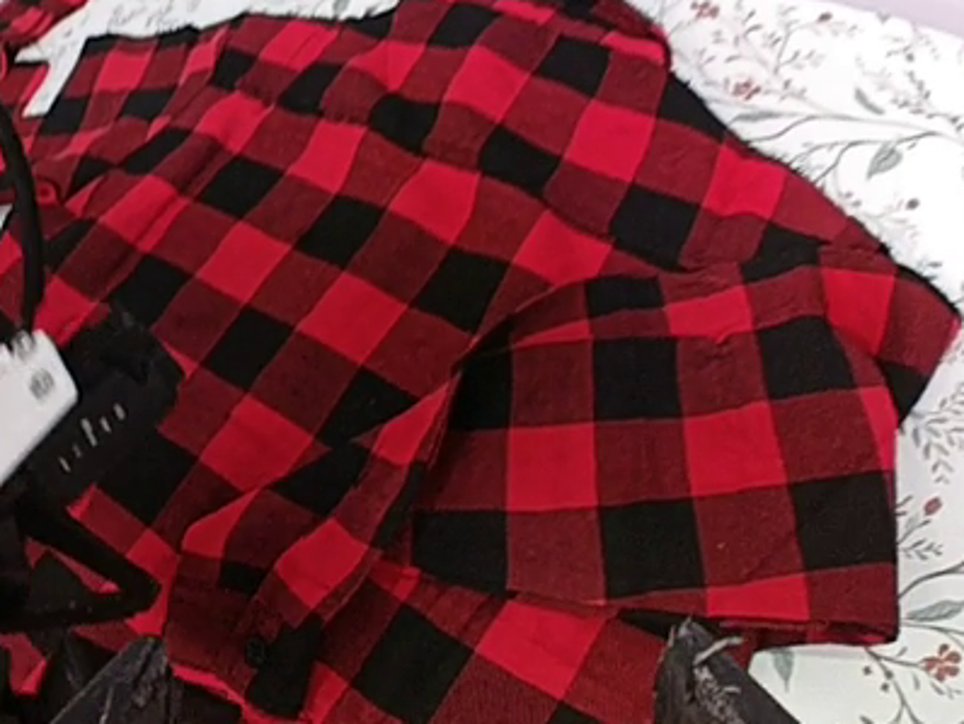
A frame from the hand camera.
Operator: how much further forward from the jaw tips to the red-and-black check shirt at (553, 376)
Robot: 23.6cm
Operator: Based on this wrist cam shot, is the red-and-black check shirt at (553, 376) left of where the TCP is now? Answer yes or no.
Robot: no
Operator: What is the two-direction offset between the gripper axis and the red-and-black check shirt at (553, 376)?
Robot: right 6.5cm / down 11.5cm
